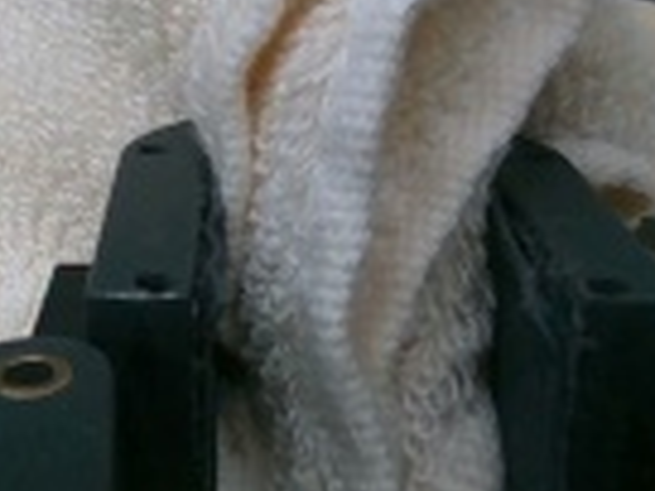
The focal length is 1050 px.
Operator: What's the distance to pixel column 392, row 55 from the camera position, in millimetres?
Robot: The camera is 74 mm from pixel column 392, row 55.
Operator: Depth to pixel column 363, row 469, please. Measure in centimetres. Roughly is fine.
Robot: I'd estimate 8 cm.
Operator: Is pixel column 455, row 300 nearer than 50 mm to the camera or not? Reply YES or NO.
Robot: NO
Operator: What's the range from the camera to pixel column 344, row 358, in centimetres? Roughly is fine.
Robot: 8 cm, roughly.
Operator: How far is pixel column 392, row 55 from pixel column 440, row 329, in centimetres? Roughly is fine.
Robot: 2 cm
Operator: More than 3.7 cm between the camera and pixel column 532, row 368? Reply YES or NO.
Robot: YES
